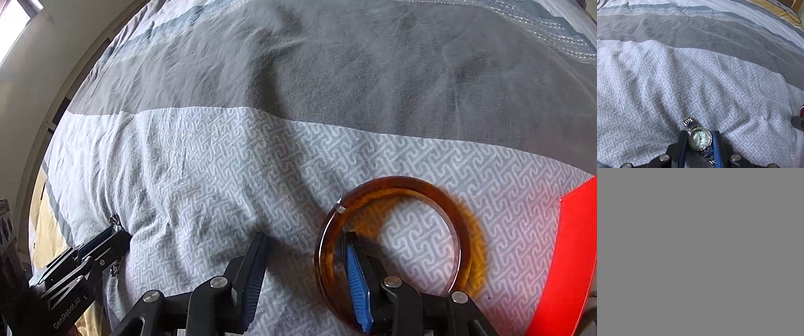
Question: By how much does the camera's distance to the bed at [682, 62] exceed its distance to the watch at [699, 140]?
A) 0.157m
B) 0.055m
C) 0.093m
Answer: B

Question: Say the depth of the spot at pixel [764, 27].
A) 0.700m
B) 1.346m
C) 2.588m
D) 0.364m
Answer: D

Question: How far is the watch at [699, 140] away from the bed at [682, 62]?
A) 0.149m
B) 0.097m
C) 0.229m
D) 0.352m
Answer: B

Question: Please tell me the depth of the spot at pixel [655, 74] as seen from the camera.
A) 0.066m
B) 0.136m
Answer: B

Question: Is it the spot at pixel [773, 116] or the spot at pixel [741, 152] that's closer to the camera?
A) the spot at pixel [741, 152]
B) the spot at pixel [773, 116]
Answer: A

